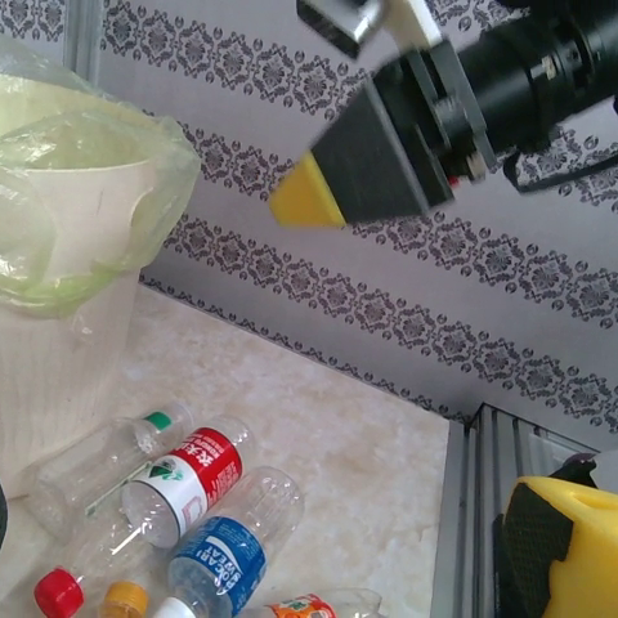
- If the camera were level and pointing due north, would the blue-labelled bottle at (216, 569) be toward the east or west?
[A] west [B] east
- A
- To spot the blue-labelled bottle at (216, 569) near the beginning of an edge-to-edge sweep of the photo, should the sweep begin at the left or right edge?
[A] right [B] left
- B
